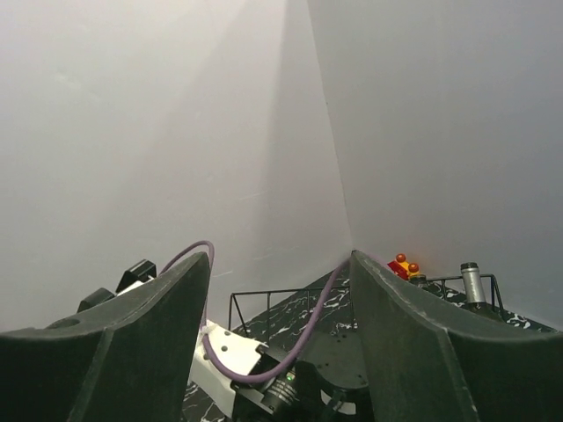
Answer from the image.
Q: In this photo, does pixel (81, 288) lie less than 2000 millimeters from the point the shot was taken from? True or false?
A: True
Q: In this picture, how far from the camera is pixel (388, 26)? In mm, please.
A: Close to 802 millimeters.
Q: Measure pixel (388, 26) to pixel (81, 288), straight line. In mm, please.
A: Somewhere around 941 millimeters.
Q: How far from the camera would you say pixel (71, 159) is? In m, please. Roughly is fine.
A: That's 0.74 meters.
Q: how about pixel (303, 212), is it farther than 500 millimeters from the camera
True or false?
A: True
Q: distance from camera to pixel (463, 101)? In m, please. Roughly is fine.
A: About 0.72 meters.
